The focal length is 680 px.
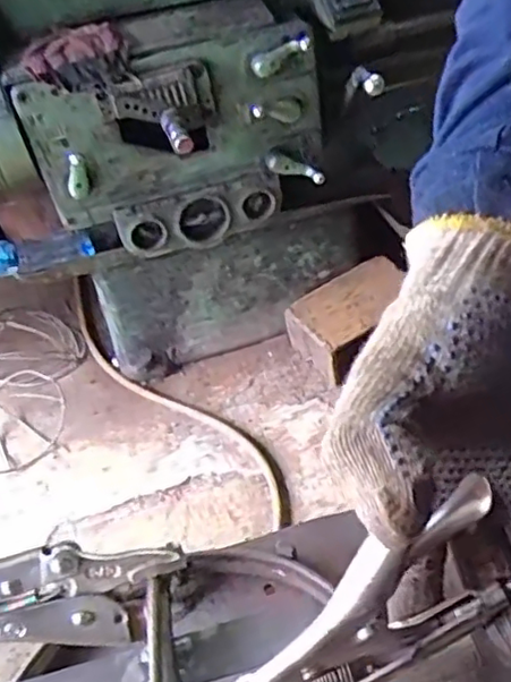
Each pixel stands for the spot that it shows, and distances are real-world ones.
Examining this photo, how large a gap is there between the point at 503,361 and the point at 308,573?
226mm

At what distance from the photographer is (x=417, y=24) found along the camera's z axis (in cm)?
136.2

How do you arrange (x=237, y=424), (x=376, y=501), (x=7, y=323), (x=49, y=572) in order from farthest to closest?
1. (x=7, y=323)
2. (x=237, y=424)
3. (x=49, y=572)
4. (x=376, y=501)

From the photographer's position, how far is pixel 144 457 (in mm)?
1558

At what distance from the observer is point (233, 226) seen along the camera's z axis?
1454 millimetres

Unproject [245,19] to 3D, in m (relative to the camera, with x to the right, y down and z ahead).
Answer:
(-0.016, -0.585, 1.252)

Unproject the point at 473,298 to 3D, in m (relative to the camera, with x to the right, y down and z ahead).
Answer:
(0.072, -0.014, 0.220)

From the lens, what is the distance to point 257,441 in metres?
1.547

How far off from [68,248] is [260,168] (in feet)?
1.503

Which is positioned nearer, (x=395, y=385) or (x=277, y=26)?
(x=395, y=385)

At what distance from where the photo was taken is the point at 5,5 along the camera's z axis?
1179 millimetres

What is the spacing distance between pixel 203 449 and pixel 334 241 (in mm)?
584

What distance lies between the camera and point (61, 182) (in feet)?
4.313

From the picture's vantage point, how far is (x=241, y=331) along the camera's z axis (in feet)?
5.742

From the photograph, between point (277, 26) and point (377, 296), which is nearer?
point (277, 26)

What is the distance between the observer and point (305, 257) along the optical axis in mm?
1665

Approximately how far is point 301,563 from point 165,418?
4.102 ft

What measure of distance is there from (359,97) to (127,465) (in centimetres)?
93.9

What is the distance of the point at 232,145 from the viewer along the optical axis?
132.4 centimetres

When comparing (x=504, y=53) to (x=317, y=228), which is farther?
(x=317, y=228)

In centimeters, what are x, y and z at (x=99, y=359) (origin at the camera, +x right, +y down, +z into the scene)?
(-38.5, 4.6, 174.1)

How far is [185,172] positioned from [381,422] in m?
1.214

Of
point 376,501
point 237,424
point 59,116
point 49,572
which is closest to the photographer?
point 376,501
